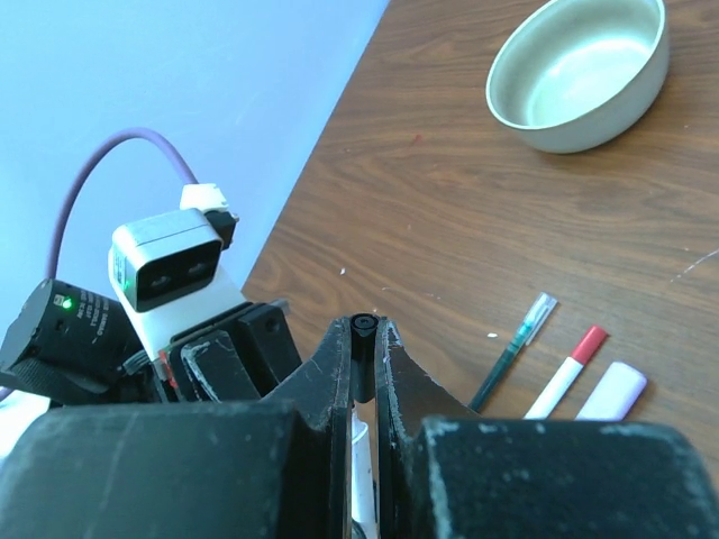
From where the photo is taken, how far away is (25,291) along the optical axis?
0.589m

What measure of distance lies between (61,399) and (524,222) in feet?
1.233

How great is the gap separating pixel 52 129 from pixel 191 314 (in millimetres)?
505

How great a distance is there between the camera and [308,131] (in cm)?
75.9

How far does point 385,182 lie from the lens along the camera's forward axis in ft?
1.871

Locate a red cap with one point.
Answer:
[589,345]

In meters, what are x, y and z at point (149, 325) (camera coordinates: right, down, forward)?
(-0.105, 0.023, 0.212)

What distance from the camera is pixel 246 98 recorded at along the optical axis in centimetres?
68.5

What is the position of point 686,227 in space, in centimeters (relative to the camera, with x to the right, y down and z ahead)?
(22.8, -3.5, 31.3)

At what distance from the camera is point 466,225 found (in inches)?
17.87

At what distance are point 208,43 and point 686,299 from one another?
0.661 m

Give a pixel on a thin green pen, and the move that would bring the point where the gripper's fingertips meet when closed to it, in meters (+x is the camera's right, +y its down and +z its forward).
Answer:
(515, 350), offset (0.122, 0.044, 0.214)

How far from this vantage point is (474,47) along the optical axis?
54.5 cm

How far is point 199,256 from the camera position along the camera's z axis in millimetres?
204

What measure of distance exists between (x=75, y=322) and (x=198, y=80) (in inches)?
20.16

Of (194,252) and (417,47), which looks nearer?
(194,252)

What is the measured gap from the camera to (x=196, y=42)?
24.56 inches

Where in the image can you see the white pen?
(362, 472)

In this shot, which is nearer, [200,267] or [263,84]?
[200,267]

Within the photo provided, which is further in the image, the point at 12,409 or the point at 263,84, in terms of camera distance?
the point at 263,84
